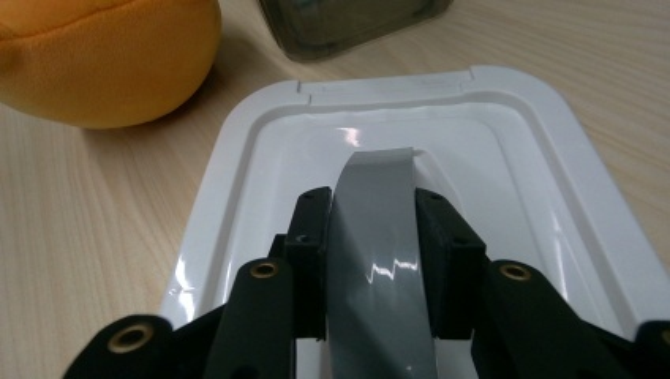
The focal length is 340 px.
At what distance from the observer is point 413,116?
0.601ft

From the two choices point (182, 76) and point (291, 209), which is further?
point (182, 76)

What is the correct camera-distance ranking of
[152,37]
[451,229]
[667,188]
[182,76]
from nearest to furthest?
1. [451,229]
2. [667,188]
3. [152,37]
4. [182,76]

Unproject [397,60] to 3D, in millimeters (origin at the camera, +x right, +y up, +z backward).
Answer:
(38, 79, -210)

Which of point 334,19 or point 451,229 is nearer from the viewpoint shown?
point 451,229

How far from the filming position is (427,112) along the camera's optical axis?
0.599 ft

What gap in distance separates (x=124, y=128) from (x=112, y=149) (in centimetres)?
1.7

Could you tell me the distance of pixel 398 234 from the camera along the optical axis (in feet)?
0.270

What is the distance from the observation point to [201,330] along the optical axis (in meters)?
0.065

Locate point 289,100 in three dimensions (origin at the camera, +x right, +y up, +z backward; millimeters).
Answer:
(-26, 52, -198)

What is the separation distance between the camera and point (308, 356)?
0.098 meters

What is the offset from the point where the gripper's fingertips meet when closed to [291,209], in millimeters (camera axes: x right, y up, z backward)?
(-29, -3, -47)

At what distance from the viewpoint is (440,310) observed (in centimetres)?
7.3

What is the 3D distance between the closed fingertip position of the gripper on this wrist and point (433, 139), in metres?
0.078

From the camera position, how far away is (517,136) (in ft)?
0.537

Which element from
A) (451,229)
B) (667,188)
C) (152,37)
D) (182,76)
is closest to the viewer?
(451,229)

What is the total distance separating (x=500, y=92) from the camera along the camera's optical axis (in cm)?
18.0

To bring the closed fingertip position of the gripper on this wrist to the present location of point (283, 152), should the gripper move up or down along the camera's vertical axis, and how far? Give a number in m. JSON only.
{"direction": "up", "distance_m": 0.026}

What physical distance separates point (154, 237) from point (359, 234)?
122 millimetres

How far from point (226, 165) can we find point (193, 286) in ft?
0.211

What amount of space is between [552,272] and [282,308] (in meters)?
0.113

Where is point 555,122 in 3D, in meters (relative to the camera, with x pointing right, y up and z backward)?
(0.106, 0.032, -0.163)

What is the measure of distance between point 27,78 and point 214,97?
9.4 centimetres

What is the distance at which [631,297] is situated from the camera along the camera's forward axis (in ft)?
0.384

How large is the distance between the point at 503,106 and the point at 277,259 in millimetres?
155

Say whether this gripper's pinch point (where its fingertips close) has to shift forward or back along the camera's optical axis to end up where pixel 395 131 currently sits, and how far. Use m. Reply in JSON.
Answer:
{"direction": "forward", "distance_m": 0.065}

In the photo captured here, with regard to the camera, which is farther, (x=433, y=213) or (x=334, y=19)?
(x=334, y=19)
